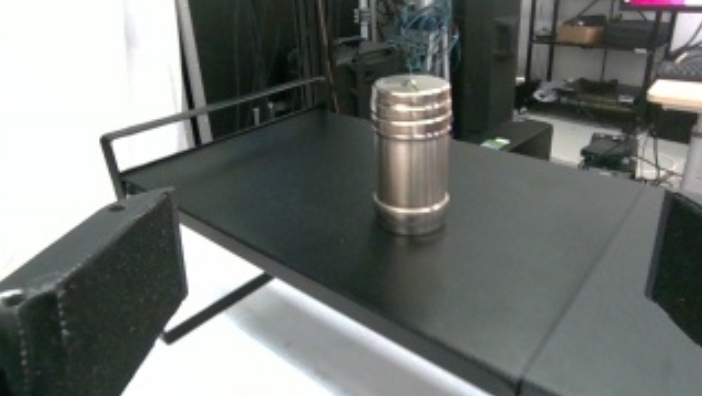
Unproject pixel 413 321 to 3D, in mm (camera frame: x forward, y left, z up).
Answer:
(200, -26, -51)

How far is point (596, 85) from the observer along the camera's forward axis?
109.57 inches

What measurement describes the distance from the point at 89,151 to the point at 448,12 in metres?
1.670

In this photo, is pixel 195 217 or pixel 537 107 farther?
pixel 537 107

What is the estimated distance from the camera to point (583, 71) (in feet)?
9.733

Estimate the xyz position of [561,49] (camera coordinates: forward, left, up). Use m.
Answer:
(3.019, -1.365, 0.962)

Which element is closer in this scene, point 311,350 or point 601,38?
point 311,350

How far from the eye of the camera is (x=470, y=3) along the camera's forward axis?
2244 mm

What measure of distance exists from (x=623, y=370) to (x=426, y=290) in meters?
0.082

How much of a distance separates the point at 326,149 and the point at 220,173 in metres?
0.085

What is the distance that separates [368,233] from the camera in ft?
0.873

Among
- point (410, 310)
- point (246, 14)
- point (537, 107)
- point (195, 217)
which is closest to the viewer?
point (410, 310)

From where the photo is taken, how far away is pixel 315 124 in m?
0.440

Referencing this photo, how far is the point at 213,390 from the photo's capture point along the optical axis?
1.193 feet

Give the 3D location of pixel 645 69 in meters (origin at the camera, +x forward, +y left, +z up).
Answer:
(2.661, -1.697, 0.739)

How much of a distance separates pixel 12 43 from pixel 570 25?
2.656m

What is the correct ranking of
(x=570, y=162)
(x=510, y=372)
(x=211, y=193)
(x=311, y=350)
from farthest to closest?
1. (x=570, y=162)
2. (x=311, y=350)
3. (x=211, y=193)
4. (x=510, y=372)

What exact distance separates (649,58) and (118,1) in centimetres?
243.2

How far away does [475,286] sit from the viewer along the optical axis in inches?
8.66

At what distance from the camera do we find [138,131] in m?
0.347

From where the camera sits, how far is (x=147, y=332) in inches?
3.18

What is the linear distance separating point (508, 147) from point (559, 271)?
1.454m

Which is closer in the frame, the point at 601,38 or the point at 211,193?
the point at 211,193
